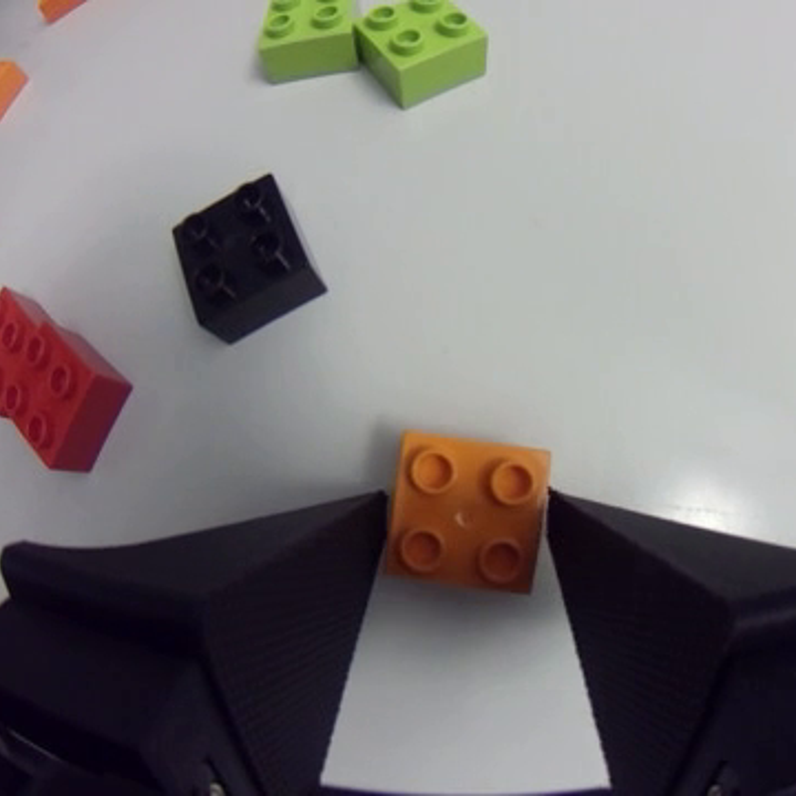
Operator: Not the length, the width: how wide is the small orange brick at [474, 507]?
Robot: 0.031 metres
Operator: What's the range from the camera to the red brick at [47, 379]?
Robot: 0.102 metres
